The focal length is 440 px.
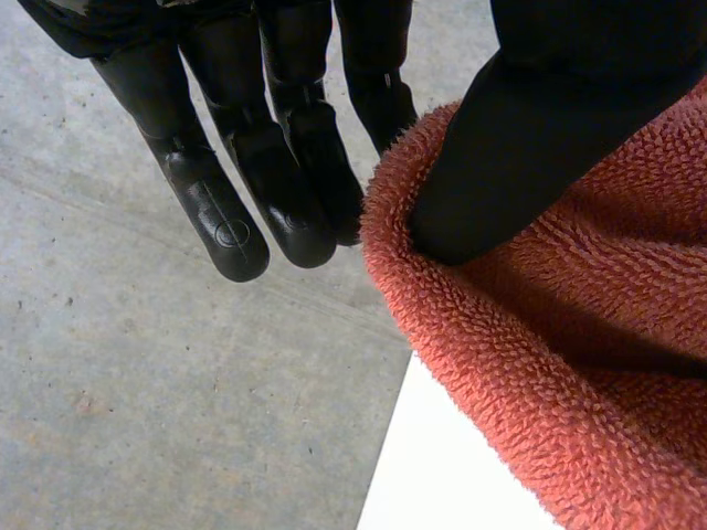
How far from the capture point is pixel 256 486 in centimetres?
59.8

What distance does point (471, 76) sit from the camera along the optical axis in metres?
0.837

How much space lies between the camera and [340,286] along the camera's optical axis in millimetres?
687

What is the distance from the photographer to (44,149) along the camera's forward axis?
0.632 metres

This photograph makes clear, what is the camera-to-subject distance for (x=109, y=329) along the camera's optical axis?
59.9 cm

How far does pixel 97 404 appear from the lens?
576 millimetres

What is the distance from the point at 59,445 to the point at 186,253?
0.298 meters

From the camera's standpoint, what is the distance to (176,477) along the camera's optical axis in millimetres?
578

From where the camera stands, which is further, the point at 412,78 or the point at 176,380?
the point at 412,78

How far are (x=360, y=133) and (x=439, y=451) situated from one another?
52.8 cm

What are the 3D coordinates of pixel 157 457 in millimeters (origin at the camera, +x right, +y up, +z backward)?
(-265, -254, -578)

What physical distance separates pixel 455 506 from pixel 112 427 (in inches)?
17.88

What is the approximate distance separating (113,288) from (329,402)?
351 millimetres

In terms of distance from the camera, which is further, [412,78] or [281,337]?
[412,78]

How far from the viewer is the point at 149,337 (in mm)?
608

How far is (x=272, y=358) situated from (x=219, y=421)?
0.367ft

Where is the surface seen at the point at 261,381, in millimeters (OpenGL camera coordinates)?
(-135, -164, -629)

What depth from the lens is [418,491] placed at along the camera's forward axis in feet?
1.536

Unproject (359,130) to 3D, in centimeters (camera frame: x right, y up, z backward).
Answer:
(0.9, 24.1, -75.5)

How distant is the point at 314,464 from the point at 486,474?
0.328 m
